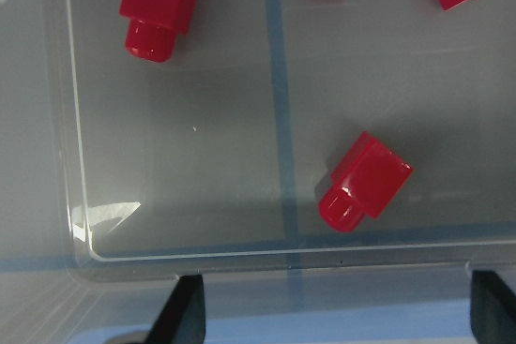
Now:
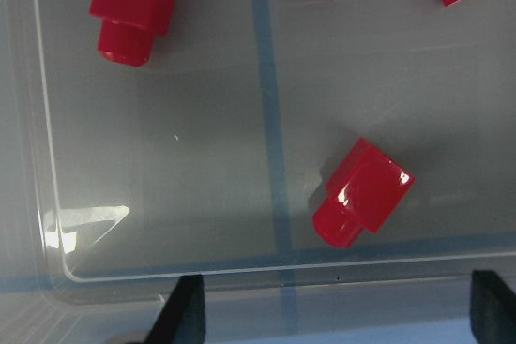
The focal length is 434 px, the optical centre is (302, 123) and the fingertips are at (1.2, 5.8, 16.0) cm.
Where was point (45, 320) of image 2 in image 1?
[70, 296]
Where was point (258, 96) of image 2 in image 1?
[270, 91]
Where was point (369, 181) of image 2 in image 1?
[371, 170]
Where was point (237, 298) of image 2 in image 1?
[247, 279]
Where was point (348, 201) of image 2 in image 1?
[351, 188]
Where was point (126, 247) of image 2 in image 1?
[145, 231]
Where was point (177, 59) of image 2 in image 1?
[196, 57]
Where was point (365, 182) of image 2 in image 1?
[368, 171]
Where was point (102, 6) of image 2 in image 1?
[131, 7]
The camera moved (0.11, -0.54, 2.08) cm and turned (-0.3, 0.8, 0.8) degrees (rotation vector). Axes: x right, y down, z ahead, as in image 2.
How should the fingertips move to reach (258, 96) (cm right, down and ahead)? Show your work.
In image 1: (270, 91)
Lens distortion: small
Corrected for the turn = (270, 91) rotated by (0.3, -0.8, -0.8) degrees = (263, 89)
Parallax in y = 89 - 96 = -7 px, too small to triangulate
Estimated depth: about 25.6 cm
Right of the camera = (x - centre x) * depth / focal length = (258 - 302) * 25.6 / 434 = -2.6 cm
Down from the camera = (y - centre y) * depth / focal length = (96 - 123) * 25.6 / 434 = -1.6 cm
From the fingertips = (right, down, depth) - fingertips = (-2.6, -1.6, 25.6) - (1.2, 5.8, 16.0) = (-3.8, -7.4, 9.6) cm
Between the fingers? no
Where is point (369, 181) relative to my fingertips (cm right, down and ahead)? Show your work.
In image 1: (371, 170)
Lens distortion: small
Corrected for the turn = (371, 170) rotated by (0.3, -0.8, -0.8) degrees = (365, 167)
Parallax in y = 167 - 181 = -14 px
Pixels from centre = 167 - 123 = 44 px
Depth = (focal length * move down - pixels from centre * move ahead) / parallax = (434 * (-0.54) - 44 * 2.08) / (-14) = (-234.36 - 91.52) / (-14) = -325.88 / (-14) = 23.3 cm
Right of the camera = (x - centre x) * depth / focal length = (369 - 302) * 23.3 / 434 = 3.6 cm
Down from the camera = (y - centre y) * depth / focal length = (181 - 123) * 23.3 / 434 = 3.1 cm
From the fingertips = (right, down, depth) - fingertips = (3.6, 3.1, 23.3) - (1.2, 5.8, 16.0) = (2.4, -2.7, 7.3) cm
Between the fingers? no
